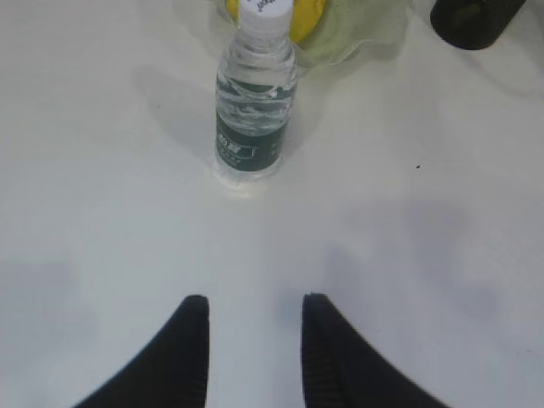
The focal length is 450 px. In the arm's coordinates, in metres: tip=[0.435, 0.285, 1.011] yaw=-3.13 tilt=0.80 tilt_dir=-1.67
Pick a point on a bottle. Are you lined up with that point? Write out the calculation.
Bottle: at (257, 74)
Where the gripper would land if lowered vertically: (215, 383)
Error right in the image ≈ 0.014 m
Error up in the image ≈ 0.178 m
Image right, in the arm's axes = (cos(yaw), sin(yaw)) = (cos(-3.13), sin(-3.13)) = (-1.000, -0.012)
Image up, in the arm's axes = (-sin(yaw), cos(yaw)) = (0.012, -1.000)
Move = error right × image right + error up × image up = 0.014 × (-1.000, -0.012) + 0.178 × (0.012, -1.000) = (-0.012, -0.178) m
Goal = tip + move = (0.435, 0.285) + (-0.012, -0.178) = (0.423, 0.107) m
Distance to move = √((-0.012)² + (-0.178)²) = 0.178 m
Lined up (within 0.02 m)? 0.178 ≥ 0.02, so no
